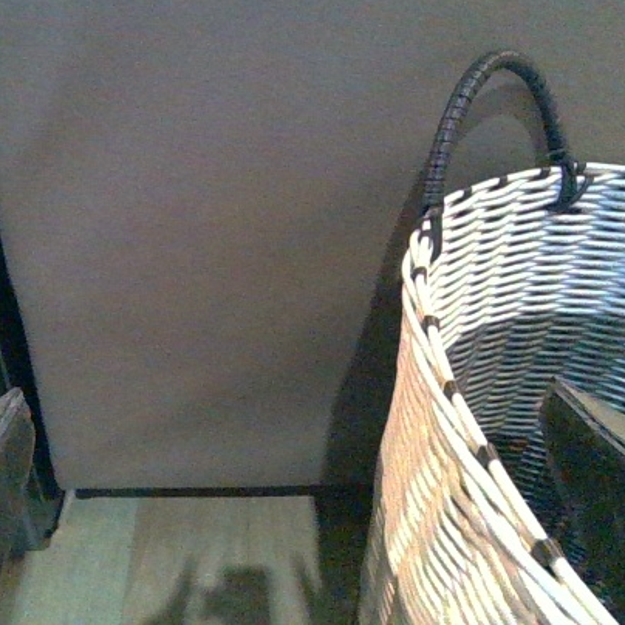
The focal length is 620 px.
How far forward along the gripper's axis does the white wicker basket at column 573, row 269 sit relative to the gripper's fingertips, in centimeters? Reply in plain English.
=> 26.4 cm.
In the left-right direction, how far is the white wicker basket from the fingers, in centimeters? Reply in plain English.
=> It's 21.8 cm to the right.
